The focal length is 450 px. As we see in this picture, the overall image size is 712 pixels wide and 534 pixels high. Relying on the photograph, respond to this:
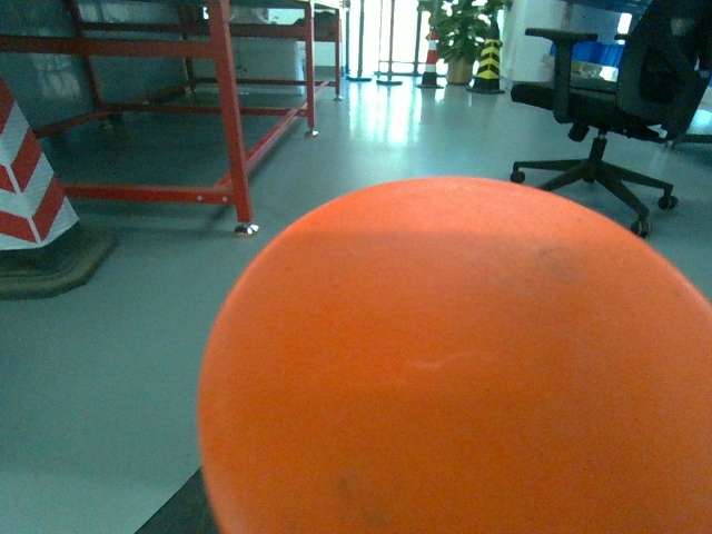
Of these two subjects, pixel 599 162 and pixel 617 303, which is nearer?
pixel 617 303

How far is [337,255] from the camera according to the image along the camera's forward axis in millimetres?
78

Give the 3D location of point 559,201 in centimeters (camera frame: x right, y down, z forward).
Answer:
(4.0, -1.5, 9.1)

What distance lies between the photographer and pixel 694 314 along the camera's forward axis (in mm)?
71

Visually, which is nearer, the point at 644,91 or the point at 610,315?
the point at 610,315

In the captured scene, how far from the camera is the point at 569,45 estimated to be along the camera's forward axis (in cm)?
147.2

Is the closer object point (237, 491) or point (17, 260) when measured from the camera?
point (237, 491)

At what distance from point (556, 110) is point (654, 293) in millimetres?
1730

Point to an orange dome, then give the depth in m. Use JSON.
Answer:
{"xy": [467, 368], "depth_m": 0.065}

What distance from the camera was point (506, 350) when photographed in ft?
0.216

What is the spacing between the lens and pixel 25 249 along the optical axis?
3.789 feet

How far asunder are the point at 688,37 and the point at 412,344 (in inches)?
73.81

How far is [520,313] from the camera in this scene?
6.9cm

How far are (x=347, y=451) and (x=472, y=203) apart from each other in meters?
0.052

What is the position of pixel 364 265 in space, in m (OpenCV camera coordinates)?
(0.000, -0.002, 0.076)

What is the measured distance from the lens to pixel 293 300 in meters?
0.073

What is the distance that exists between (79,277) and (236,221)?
53.6cm

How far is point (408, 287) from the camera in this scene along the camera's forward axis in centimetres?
7.3
